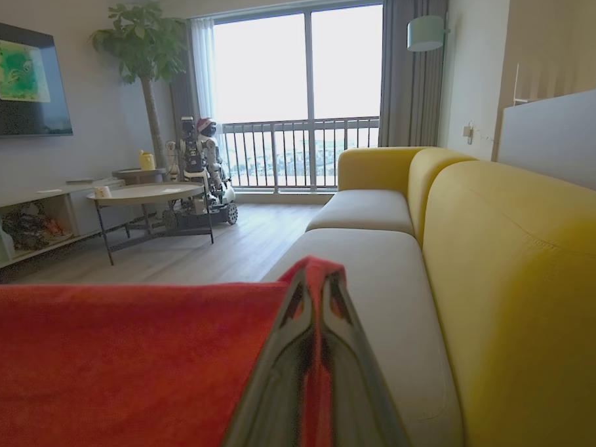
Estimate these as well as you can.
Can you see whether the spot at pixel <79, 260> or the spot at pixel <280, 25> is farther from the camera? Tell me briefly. It would be the spot at pixel <280, 25>.
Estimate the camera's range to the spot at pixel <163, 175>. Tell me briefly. Depth: 3.10 meters.
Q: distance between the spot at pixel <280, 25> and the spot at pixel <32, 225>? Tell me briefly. Looks like 3.19 meters.
